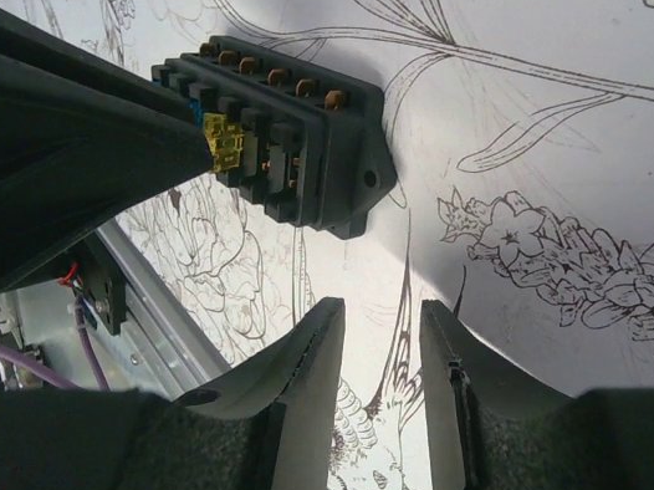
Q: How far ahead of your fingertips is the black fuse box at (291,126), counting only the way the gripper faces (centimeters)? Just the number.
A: 4.2
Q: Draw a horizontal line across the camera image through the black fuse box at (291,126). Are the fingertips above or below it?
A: Below
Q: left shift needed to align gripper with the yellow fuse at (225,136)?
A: Yep
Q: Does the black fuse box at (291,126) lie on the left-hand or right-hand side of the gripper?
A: left
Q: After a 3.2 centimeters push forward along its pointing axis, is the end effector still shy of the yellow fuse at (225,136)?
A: Yep
